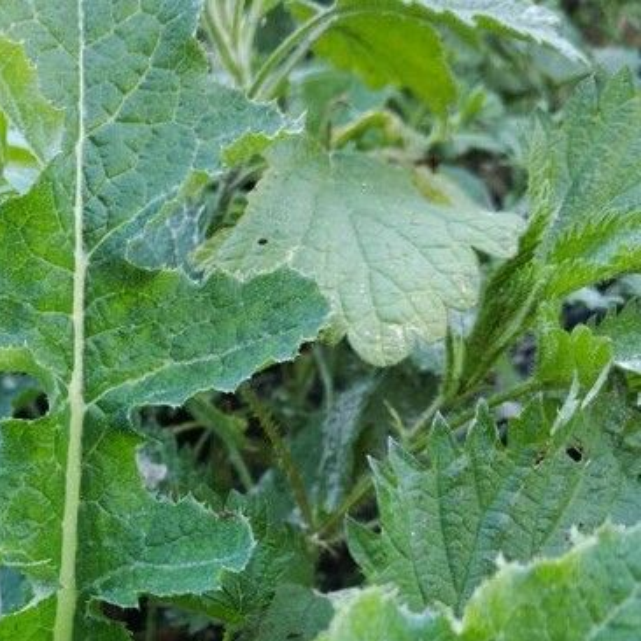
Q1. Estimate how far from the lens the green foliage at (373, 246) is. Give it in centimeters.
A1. 48.3

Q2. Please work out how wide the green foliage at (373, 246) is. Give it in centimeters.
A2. 6.2

